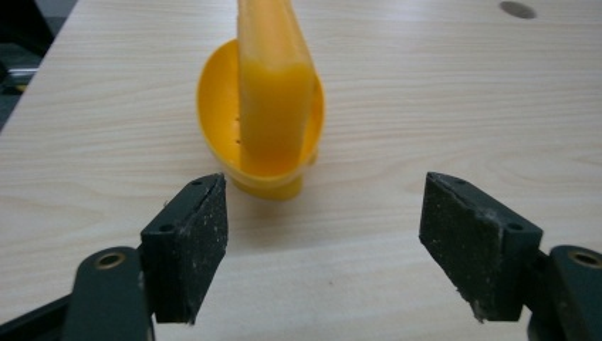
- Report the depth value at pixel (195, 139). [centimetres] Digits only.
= 23.0
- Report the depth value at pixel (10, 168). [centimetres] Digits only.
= 20.0
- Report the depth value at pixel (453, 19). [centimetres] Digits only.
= 39.5
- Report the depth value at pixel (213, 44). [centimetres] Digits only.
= 30.7
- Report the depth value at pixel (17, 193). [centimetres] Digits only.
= 18.9
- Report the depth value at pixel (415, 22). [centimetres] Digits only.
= 37.8
